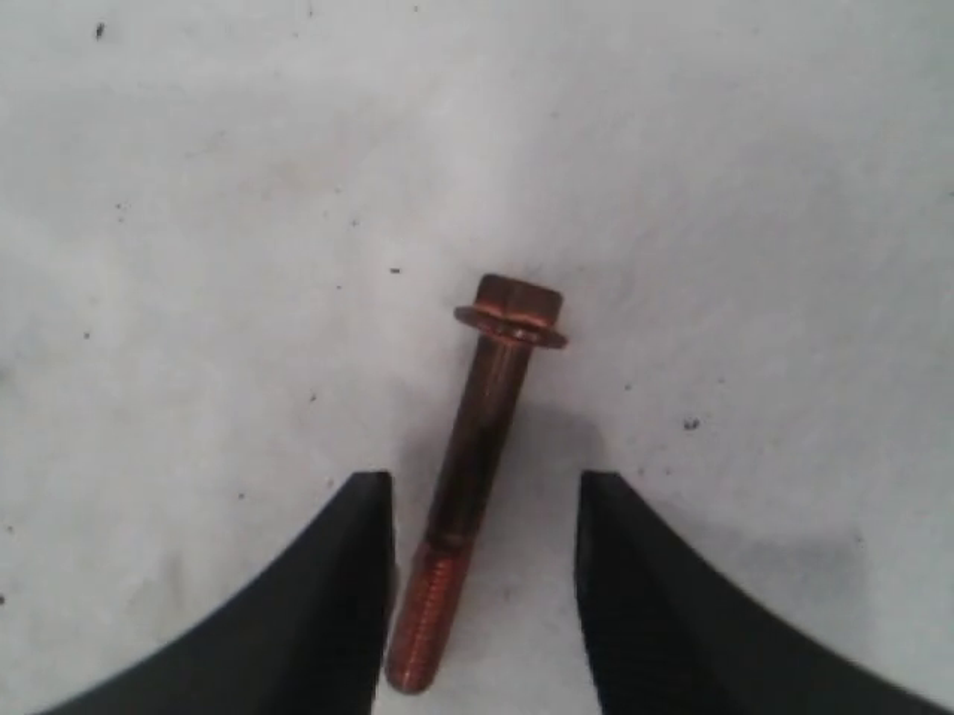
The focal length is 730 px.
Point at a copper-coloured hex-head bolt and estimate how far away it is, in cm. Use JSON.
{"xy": [515, 313], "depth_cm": 12.5}
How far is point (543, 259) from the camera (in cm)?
13.7
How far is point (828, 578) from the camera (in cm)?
13.1
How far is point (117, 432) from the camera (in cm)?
14.6
